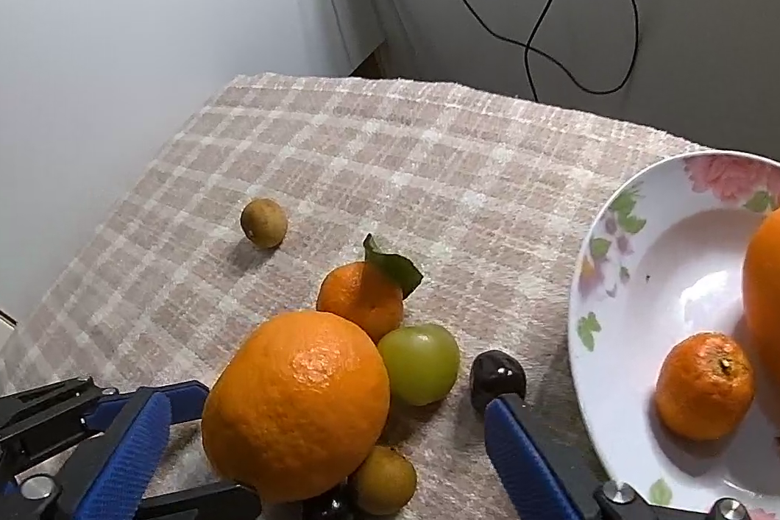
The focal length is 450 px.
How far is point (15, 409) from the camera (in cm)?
16.7
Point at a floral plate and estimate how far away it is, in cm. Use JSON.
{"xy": [660, 260], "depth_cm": 15.4}
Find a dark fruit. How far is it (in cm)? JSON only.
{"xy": [497, 373], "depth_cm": 15.4}
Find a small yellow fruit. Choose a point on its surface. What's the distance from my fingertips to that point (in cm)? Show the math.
Where the fingertips would meet: at (326, 399), depth ≈ 12.9 cm
Small yellow fruit: at (264, 220), depth ≈ 25.4 cm
Forward = object depth - fingertip depth = 25.4 - 12.9 = 12.5 cm
Right of the fingertips ≈ -3.4 cm
Down from the fingertips ≈ -6.7 cm
Straight-line distance = √(forward² + right² + down²) = √(12.5² + (-3.4)² + (-6.7)²) = 14.6 cm
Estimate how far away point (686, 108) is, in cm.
38.8
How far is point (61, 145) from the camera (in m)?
0.349
